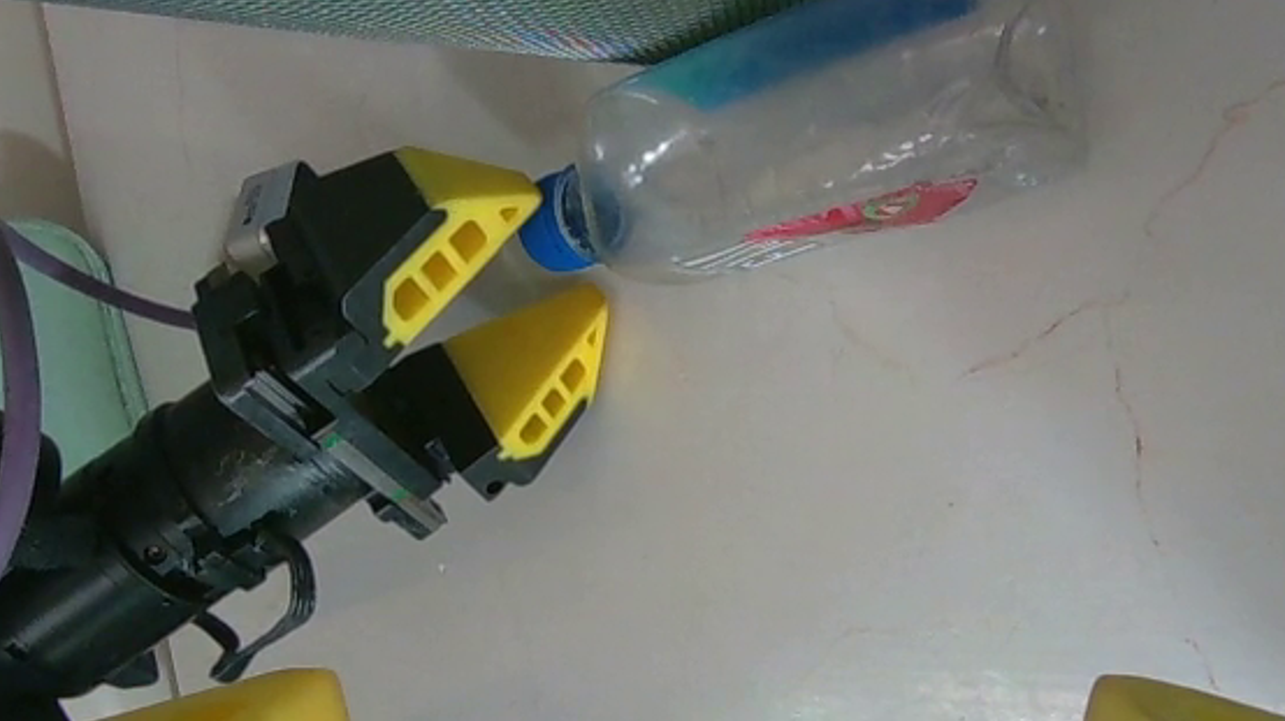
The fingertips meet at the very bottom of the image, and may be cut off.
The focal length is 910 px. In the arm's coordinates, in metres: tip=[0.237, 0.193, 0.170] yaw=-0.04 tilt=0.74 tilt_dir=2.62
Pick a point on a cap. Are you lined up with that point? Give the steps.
Cap: at (546, 235)
Where the gripper would land if it went straight down: (1133, 459)
Offset right in the picture ≈ -0.157 m
Offset up in the picture ≈ 0.053 m
Picture right, in the arm's axes = (cos(yaw), sin(yaw)) = (cos(-0.04), sin(-0.04)) = (0.999, -0.040)
Picture up, in the arm's axes = (-sin(yaw), cos(yaw)) = (0.040, 0.999)
Move = offset right × picture right + offset up × picture up = -0.157 × (0.999, -0.040) + 0.053 × (0.040, 0.999) = (-0.155, 0.059) m
New position = tip + move = (0.237, 0.193) + (-0.155, 0.059) = (0.082, 0.252) m
Distance to move = √((-0.155)² + 0.059²) = 0.166 m
Lined up (within 0.02 m)? 0.166 ≥ 0.02, so no
